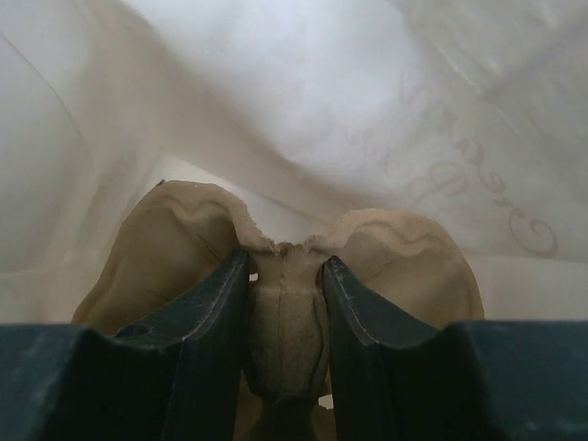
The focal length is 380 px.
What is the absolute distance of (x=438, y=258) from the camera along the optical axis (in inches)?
5.97

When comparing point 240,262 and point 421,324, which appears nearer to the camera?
point 421,324

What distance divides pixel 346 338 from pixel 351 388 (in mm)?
11

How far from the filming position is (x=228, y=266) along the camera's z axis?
12.7cm

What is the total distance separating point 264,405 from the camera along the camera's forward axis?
113 millimetres

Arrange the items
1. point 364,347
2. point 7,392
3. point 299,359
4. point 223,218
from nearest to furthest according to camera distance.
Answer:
1. point 7,392
2. point 364,347
3. point 299,359
4. point 223,218

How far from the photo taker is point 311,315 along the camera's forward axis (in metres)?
0.120

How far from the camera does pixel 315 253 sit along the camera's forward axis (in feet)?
0.433

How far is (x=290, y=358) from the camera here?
0.377 ft

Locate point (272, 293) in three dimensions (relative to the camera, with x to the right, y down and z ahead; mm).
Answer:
(-7, 23, 121)

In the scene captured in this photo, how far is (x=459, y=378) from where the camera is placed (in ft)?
0.125

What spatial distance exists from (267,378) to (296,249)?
0.139 feet

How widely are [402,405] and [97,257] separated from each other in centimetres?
27.9

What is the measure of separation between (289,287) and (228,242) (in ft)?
0.113

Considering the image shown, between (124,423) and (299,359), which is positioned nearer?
(124,423)

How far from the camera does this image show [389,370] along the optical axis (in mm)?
52

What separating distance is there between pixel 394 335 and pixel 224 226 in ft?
0.285

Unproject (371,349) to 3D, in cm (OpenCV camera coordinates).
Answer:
(1.3, 2.1, 6.3)

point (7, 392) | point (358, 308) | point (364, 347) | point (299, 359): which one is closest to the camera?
point (7, 392)

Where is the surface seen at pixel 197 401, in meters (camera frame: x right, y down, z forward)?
(-0.018, 0.034, 0.071)

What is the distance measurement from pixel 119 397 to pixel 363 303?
62 mm

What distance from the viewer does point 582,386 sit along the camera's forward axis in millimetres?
31
